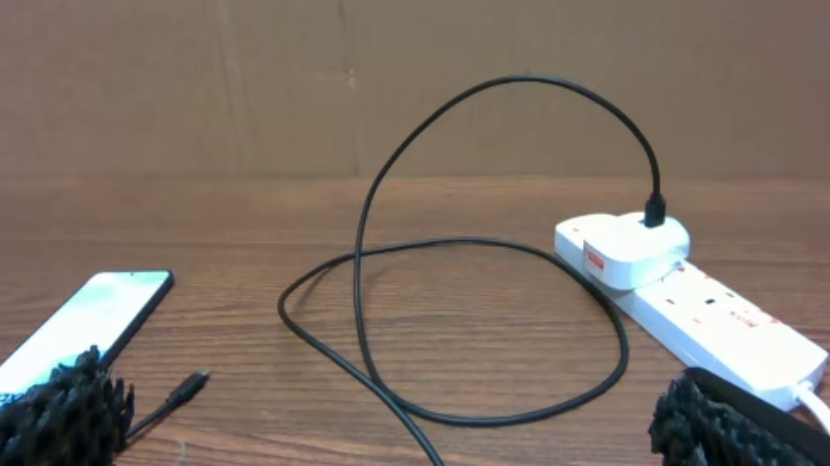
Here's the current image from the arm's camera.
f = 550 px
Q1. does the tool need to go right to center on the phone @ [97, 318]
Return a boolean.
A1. false

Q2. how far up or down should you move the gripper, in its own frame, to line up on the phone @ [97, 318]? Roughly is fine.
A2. 19cm down

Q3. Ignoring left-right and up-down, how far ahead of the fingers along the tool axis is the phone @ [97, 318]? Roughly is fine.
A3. approximately 27cm

